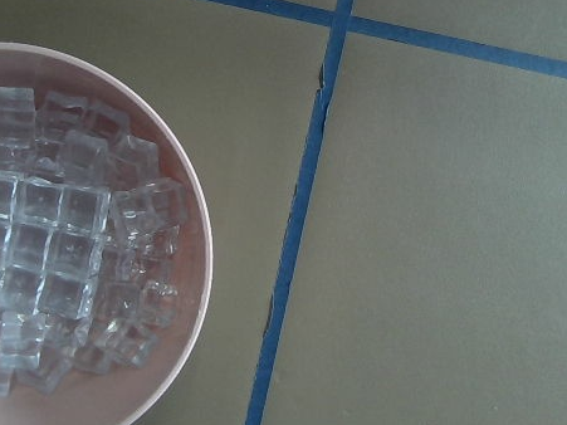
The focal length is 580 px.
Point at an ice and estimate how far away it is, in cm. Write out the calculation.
Pixel: (11, 103)
Edges: (13, 88), (13, 145)
Size in pixels = 145 - 88 = 57 px
Physical size ≈ 3.1 cm
Depth = focal length × physical size / size in pixels = 580 × 3.1 / 57 = 31.5 cm
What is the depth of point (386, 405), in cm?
37.7
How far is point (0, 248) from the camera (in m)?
0.315
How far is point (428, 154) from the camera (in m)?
0.372
